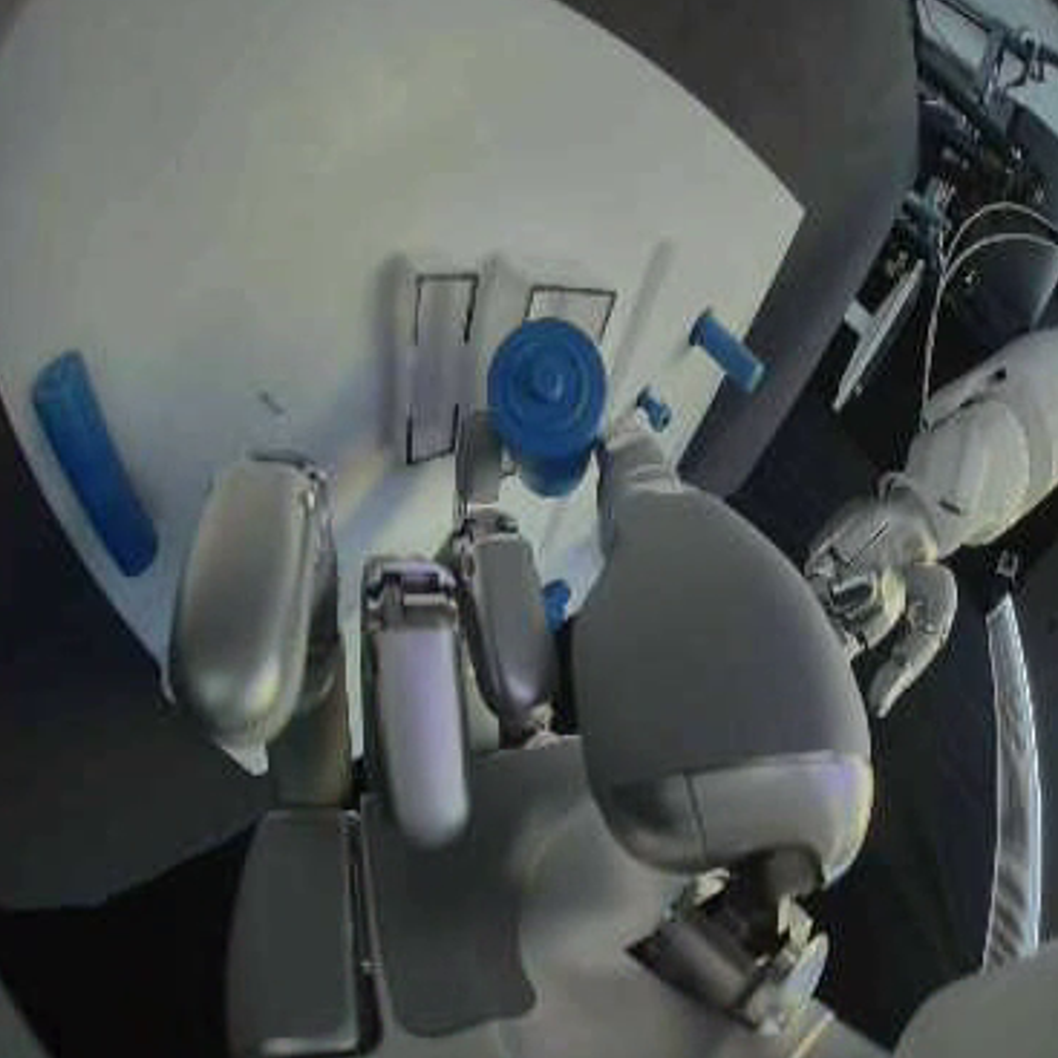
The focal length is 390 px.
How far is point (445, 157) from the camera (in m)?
0.08
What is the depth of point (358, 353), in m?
0.10
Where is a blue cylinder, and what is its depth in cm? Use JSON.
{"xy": [739, 361], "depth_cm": 18.9}
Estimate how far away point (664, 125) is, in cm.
11.5
